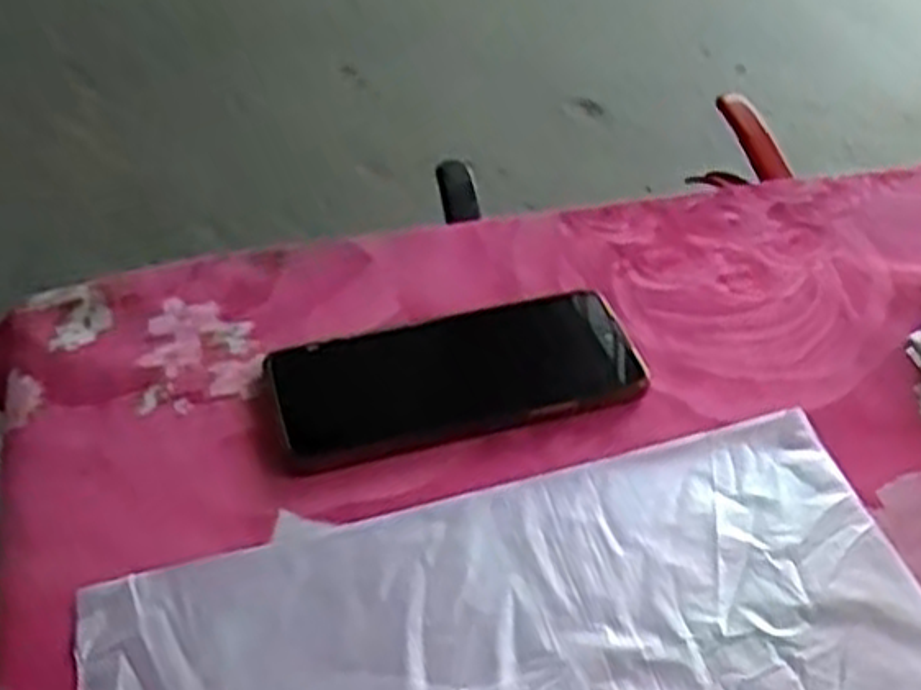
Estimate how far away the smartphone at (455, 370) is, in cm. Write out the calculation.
Edges: (275, 419), (629, 339)
Real size parallel to the image plane: about 16.6 cm
Size in pixels = sqrt((629 - 275)^2 + (419 - 339)^2) = 363 px
Focal length: about 1120 px
Depth = focal length * real size / size in pixels = 1120 * 16.6 / 363 = 51.2 cm
